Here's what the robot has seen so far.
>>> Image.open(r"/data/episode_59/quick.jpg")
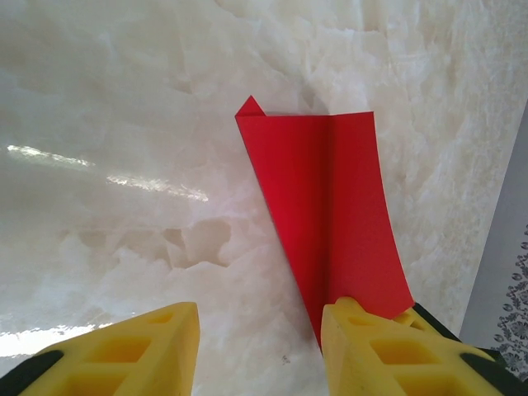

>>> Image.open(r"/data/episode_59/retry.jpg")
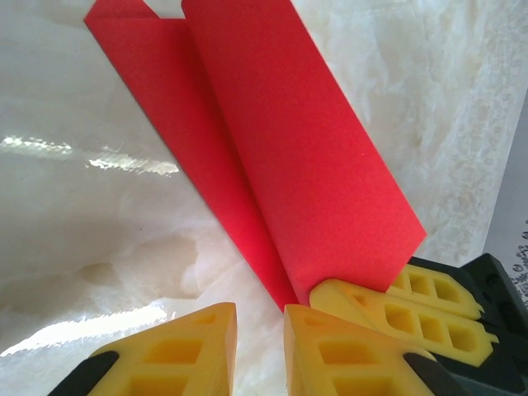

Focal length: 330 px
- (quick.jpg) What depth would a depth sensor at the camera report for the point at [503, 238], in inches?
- I'd say 22.8 inches.
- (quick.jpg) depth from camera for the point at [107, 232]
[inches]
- Roughly 5.4 inches.
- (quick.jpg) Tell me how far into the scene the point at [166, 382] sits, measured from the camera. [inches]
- Roughly 2.6 inches.
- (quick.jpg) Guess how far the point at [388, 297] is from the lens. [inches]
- The camera is 6.8 inches from the point at [388, 297].
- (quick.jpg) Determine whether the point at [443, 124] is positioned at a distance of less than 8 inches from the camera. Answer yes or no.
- no
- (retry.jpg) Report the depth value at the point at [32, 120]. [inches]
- Close to 3.1 inches.
